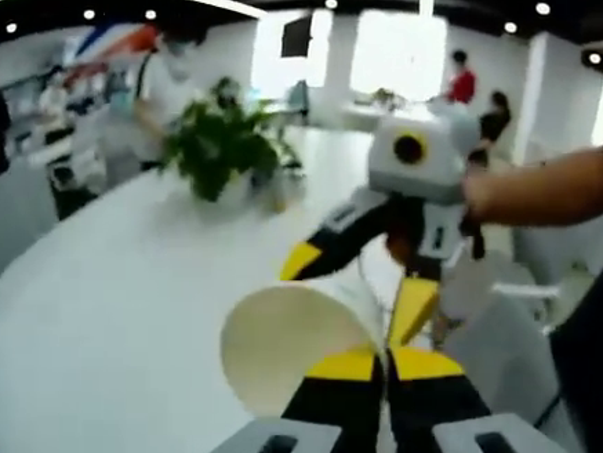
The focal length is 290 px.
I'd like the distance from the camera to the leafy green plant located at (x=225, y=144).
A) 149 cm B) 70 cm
B
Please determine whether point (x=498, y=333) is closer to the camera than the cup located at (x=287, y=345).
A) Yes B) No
B
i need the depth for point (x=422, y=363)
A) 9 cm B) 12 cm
A
